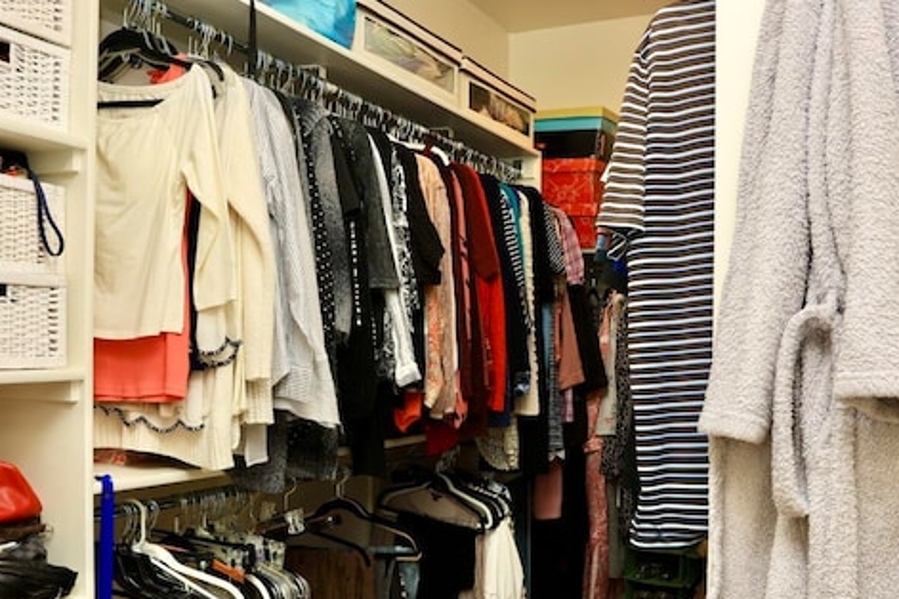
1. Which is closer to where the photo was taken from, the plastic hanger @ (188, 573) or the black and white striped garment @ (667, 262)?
The black and white striped garment.
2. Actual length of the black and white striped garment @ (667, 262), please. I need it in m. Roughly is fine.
0.86 metres.
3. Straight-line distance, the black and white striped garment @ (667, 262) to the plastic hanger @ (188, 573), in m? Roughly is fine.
1.14 metres.
